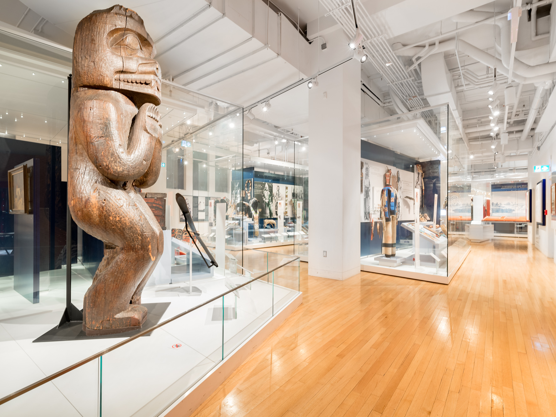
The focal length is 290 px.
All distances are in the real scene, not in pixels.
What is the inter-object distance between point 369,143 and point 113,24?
17.8 feet

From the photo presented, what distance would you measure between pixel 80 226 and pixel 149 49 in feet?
4.81

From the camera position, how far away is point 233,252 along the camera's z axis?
4.27 m

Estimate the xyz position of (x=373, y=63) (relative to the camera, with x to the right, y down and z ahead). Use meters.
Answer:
(1.88, -2.88, 5.75)

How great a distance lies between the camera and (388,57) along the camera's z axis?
18.3 feet

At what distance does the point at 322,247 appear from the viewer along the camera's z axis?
5624mm

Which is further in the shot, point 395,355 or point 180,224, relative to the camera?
point 180,224

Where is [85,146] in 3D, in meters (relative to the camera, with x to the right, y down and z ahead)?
(-1.29, -0.41, 1.86)

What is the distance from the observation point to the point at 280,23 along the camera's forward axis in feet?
15.0

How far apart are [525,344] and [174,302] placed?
3.52 m

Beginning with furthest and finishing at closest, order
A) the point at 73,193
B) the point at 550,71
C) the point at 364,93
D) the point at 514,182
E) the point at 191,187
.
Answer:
1. the point at 514,182
2. the point at 364,93
3. the point at 550,71
4. the point at 191,187
5. the point at 73,193

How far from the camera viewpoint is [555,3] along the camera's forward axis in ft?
15.2

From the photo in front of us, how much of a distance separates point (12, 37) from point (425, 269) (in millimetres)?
6701

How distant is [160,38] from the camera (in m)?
3.65

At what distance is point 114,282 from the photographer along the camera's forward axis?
2.02m

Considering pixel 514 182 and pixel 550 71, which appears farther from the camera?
pixel 514 182

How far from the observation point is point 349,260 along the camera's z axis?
5605 millimetres

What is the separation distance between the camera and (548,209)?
8.70 meters

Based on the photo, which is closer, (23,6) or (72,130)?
(72,130)

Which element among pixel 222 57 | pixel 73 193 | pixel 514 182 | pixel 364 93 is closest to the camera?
pixel 73 193

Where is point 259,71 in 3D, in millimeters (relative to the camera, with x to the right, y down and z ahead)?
(-322, -2317, 4826)

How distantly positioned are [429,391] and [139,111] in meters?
2.94

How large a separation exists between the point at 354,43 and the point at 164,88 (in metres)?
2.49
